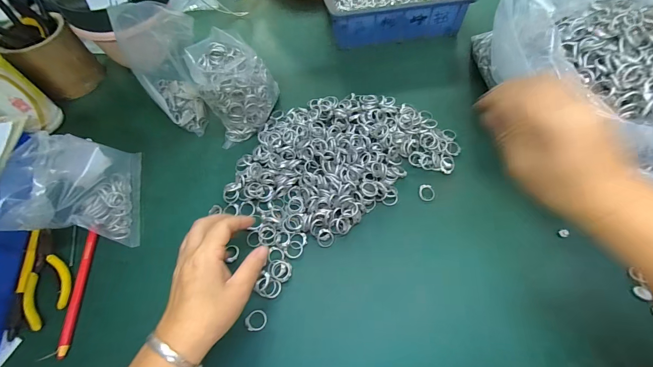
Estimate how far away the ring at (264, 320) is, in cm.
31.6
